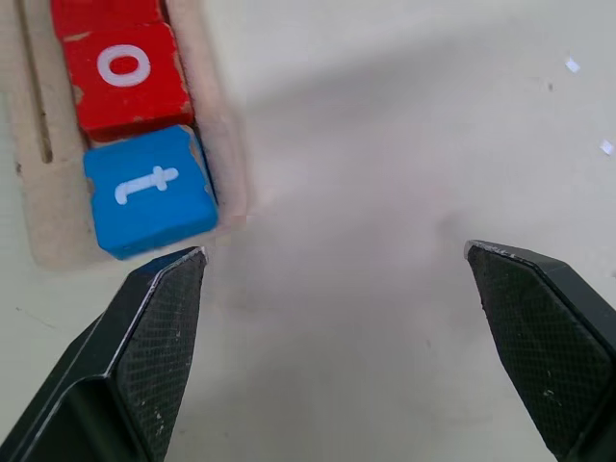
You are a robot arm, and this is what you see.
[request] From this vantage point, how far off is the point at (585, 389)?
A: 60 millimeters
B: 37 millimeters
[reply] A
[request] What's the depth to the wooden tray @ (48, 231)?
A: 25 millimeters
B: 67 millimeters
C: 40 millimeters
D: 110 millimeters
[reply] D
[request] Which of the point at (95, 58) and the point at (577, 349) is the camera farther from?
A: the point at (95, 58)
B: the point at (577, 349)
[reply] A
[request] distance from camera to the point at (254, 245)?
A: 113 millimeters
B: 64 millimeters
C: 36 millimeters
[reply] A
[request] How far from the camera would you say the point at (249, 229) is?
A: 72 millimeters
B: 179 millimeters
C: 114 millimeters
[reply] C
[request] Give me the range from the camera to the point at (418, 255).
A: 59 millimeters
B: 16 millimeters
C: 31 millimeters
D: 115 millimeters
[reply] D
